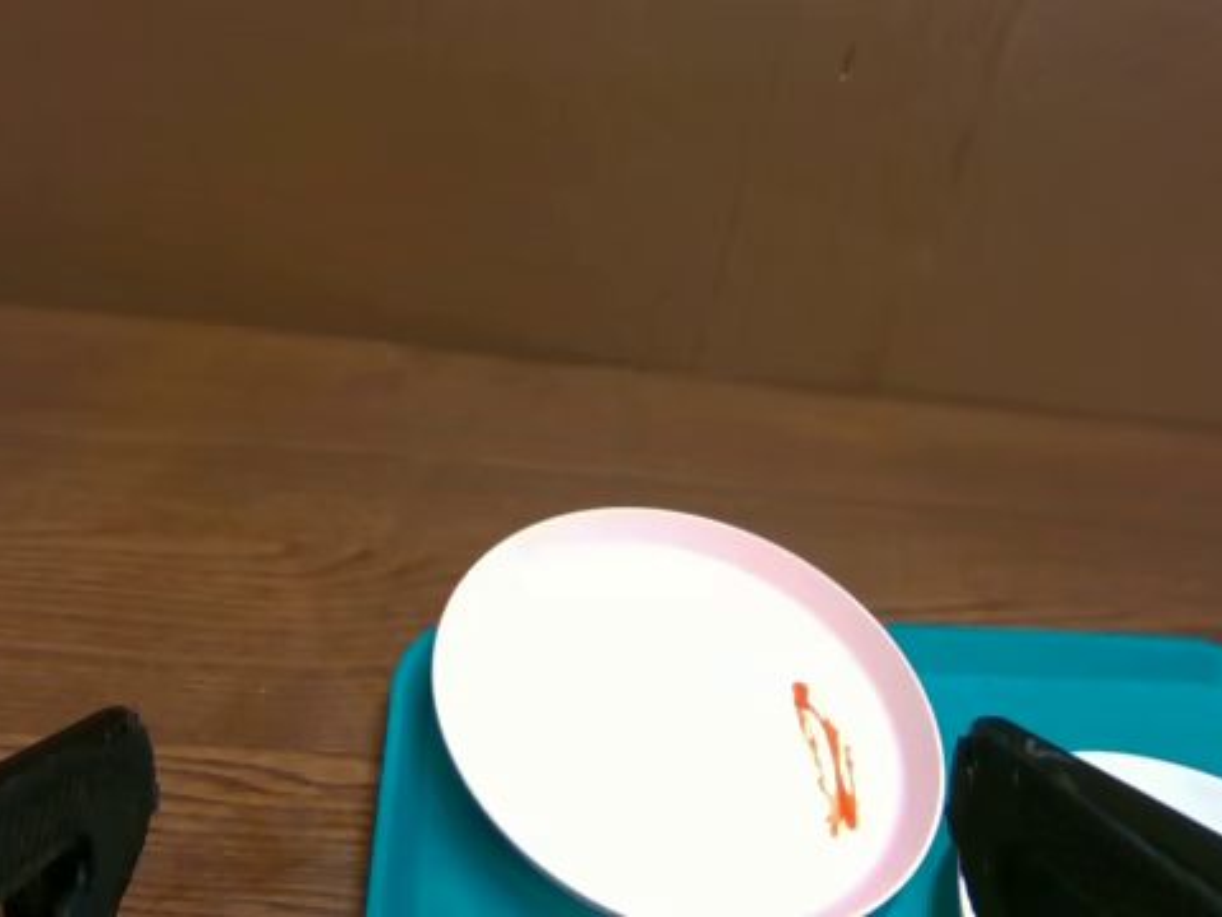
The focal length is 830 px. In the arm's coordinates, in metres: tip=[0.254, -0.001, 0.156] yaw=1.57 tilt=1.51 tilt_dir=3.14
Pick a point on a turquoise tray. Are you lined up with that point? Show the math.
Turquoise tray: at (1169, 699)
Going straight down, the gripper lands: below the picture
Offset right in the picture: about 0.306 m
Offset up in the picture: about 0.206 m
Picture right, in the arm's axes = (cos(yaw), sin(yaw)) = (cos(1.57), sin(1.57)) = (0.001, 1.000)
Picture up, in the arm's axes = (-sin(yaw), cos(yaw)) = (-1.000, 0.001)
Move = offset right * picture right + offset up * picture up = 0.306 * (0.001, 1.000) + 0.206 * (-1.000, 0.001) = (-0.206, 0.306) m
Target = tip + move = (0.254, -0.001) + (-0.206, 0.306) = (0.048, 0.305) m
Length of the move = sqrt((-0.206)^2 + 0.306^2) = 0.369 m
Lined up (within 0.02 m)? 0.369 >= 0.02, so no
